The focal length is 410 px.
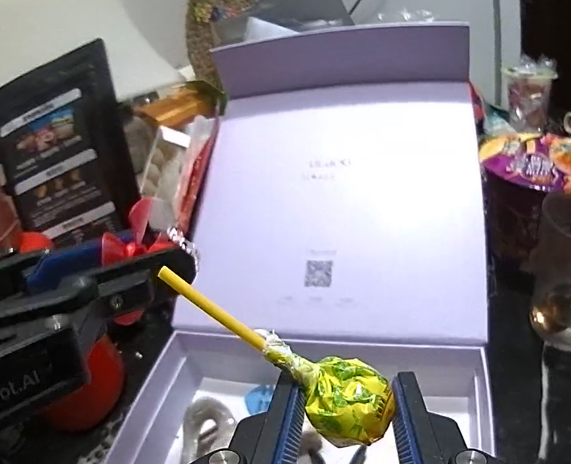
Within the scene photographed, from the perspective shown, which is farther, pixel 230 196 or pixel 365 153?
pixel 230 196

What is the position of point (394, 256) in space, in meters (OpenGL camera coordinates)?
(0.071, -0.016, -0.259)

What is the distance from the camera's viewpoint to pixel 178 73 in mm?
503

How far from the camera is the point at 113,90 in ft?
0.977

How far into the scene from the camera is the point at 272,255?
0.289 m

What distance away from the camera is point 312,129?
32.7 cm

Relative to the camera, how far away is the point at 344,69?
1.084 feet

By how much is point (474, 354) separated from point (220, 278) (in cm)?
18.5

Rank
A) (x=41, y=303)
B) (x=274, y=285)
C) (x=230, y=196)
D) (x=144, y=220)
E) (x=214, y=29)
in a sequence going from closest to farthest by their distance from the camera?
1. (x=41, y=303)
2. (x=144, y=220)
3. (x=274, y=285)
4. (x=230, y=196)
5. (x=214, y=29)

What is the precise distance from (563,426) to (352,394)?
0.721 feet

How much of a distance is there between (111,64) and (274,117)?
0.928ft

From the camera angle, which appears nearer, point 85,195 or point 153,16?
point 85,195

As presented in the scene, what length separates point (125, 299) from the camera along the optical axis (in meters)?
0.125

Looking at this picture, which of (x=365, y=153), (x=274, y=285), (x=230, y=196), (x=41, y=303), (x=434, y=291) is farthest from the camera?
(x=230, y=196)

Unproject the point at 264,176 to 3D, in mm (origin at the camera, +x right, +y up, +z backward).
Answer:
(-18, 45, -321)

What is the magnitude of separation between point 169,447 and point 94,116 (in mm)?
265

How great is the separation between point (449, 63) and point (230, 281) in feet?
0.818

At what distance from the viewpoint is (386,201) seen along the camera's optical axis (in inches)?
10.94

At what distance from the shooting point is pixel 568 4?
2360 millimetres

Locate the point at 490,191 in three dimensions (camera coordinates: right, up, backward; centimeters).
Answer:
(17.9, 4.0, -32.4)

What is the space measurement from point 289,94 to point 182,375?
0.839ft

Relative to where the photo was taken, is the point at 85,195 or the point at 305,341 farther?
the point at 85,195

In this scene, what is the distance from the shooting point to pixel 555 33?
255.8cm
